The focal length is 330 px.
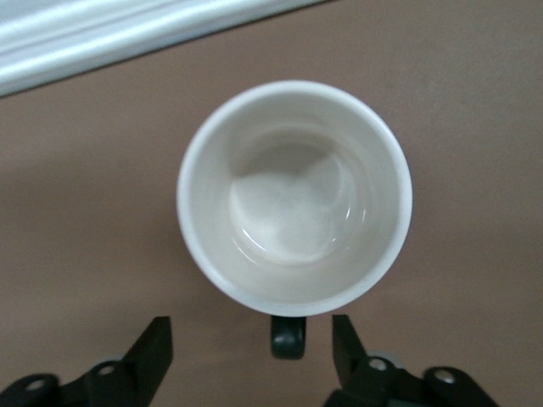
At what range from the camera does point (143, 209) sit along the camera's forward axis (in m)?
0.22

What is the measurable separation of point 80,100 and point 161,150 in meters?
0.07

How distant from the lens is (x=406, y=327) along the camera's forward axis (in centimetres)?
20.4

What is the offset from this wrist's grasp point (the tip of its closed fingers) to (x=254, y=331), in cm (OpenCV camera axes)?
(-0.2, 2.2, 4.9)

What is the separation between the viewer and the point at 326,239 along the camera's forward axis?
0.661ft

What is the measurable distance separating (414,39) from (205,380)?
0.846ft

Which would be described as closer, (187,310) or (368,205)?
(368,205)

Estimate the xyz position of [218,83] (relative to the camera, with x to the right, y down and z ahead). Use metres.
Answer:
(-0.036, -0.080, 0.215)

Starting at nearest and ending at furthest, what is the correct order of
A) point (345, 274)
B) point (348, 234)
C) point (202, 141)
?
point (202, 141) < point (345, 274) < point (348, 234)

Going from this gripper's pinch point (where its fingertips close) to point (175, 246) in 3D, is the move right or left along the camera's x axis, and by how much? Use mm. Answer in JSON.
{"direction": "left", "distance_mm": 54}

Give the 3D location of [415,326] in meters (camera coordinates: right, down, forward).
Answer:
(0.089, 0.076, 0.204)

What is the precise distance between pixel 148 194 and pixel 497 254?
0.741 feet

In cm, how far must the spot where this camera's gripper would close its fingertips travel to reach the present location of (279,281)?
2.7

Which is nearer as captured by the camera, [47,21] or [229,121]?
[229,121]

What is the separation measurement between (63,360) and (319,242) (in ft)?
0.63

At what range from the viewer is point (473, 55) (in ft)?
0.67

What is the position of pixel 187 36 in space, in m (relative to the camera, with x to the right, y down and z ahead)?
(-0.057, -0.112, 0.216)

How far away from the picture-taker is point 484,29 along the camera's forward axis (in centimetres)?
20.2

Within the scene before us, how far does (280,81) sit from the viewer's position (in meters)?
0.21

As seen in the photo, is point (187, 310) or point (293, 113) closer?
point (293, 113)

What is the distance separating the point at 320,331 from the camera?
0.21 metres

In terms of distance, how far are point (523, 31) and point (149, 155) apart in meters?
0.25

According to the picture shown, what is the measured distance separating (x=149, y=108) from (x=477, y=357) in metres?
0.26

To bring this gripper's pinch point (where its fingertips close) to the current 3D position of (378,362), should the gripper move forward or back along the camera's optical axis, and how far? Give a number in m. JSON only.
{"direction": "back", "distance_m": 0.056}

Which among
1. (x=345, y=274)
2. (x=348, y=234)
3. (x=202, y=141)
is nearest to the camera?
(x=202, y=141)

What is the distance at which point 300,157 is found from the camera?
8.04 inches

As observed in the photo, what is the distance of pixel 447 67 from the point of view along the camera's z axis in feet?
0.67
